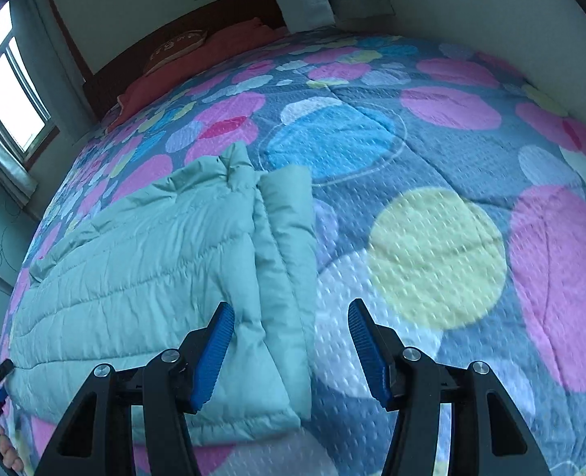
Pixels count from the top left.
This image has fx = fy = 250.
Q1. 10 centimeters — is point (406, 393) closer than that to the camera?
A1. yes

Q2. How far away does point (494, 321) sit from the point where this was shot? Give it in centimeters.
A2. 10.5

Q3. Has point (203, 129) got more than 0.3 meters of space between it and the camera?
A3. yes

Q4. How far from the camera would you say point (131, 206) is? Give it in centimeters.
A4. 24.3

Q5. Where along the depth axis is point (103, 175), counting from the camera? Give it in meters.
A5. 0.475

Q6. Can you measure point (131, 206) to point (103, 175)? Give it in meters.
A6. 0.387

